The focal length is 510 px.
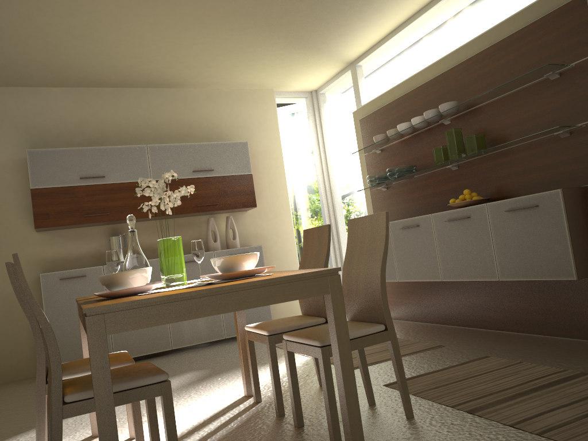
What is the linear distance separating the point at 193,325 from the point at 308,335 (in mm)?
3295

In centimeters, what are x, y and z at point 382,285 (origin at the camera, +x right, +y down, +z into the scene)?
(43, 32, 249)

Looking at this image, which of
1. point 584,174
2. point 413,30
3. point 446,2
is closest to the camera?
point 584,174

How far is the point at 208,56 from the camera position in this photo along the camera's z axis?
5.24m

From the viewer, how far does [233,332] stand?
5628mm

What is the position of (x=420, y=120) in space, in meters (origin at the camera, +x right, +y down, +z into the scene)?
(1.12, -0.89, 4.53)

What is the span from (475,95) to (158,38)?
285 cm

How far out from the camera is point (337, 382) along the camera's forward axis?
6.93 ft

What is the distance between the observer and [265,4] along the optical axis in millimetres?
4336

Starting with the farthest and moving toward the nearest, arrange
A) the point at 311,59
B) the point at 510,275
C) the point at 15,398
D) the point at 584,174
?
1. the point at 311,59
2. the point at 15,398
3. the point at 510,275
4. the point at 584,174

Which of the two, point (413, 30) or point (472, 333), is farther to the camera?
point (413, 30)

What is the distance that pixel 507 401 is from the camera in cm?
252

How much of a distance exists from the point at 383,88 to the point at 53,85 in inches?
140

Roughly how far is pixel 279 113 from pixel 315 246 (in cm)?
384

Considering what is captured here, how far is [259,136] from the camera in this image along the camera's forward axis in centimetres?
640

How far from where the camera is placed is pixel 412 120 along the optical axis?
4.58 m

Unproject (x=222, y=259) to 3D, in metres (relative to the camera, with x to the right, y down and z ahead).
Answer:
(-0.32, 0.18, 2.31)

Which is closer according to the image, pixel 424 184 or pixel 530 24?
pixel 530 24

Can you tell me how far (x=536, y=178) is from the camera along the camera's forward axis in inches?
146

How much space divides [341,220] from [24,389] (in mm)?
3977

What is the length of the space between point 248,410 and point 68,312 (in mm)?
2798

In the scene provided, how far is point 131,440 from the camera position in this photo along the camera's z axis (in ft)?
9.00

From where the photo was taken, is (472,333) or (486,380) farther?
(472,333)
